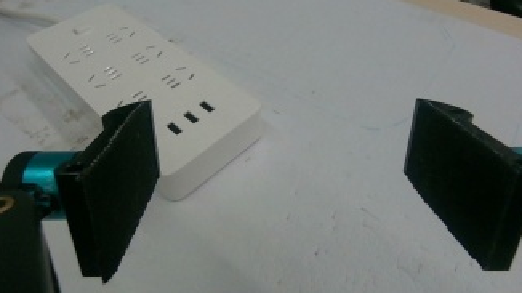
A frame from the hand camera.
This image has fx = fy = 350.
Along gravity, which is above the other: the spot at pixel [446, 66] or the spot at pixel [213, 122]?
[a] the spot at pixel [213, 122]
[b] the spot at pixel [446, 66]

a

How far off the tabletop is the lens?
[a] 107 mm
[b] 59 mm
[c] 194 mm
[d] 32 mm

c

